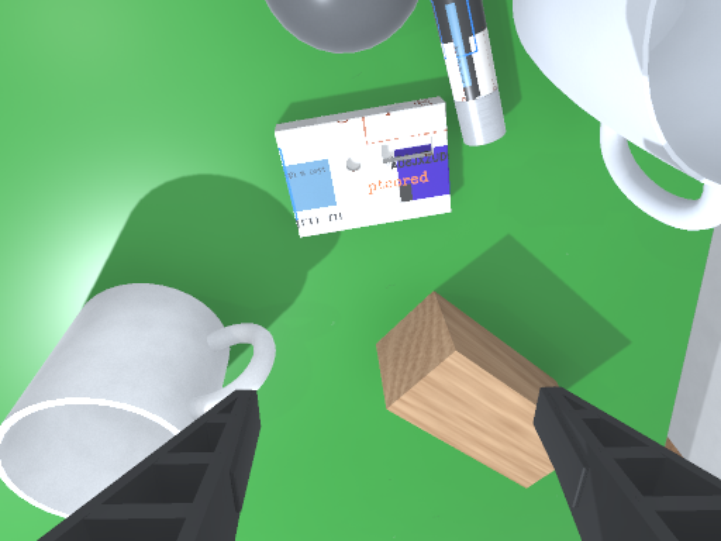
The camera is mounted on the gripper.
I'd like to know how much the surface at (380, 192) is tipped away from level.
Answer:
0 degrees
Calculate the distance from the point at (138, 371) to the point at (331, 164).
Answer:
119 mm
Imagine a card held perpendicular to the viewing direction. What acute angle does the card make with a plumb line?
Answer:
58 degrees
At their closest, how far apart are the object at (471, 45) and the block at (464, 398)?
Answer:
84 mm
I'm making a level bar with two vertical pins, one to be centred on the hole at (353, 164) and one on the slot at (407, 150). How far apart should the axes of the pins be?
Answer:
24 mm
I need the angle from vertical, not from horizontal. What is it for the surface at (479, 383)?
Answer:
90 degrees
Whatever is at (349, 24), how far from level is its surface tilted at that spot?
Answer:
39 degrees
